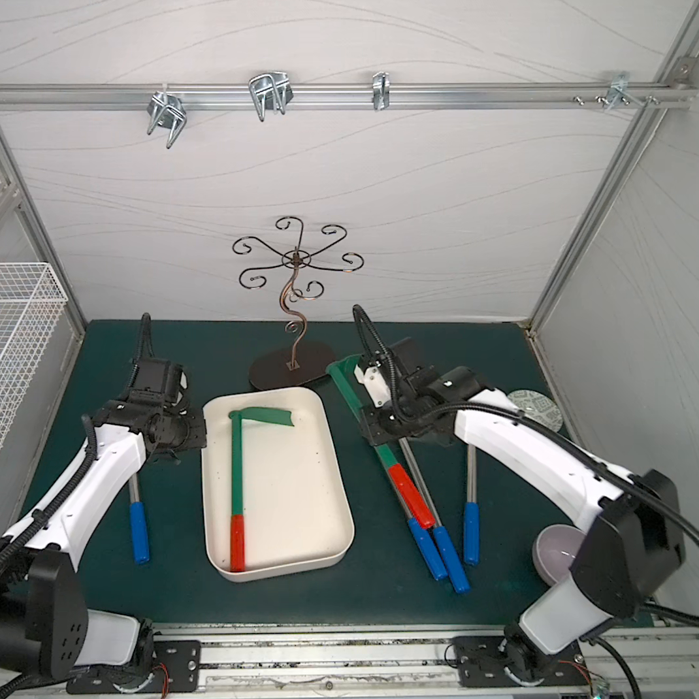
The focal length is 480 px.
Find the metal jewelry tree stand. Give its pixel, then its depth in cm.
(294, 257), 90.9 cm
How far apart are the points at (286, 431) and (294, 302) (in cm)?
27.6
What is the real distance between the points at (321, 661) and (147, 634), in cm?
28.4
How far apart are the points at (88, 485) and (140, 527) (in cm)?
41.5
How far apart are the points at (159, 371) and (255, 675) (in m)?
0.50
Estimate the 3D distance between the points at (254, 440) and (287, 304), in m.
0.30
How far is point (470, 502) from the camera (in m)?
0.91
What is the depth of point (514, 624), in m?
0.66
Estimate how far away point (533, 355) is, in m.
1.20
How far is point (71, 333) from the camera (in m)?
1.24
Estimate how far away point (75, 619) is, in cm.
44.6
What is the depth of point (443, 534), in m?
0.87
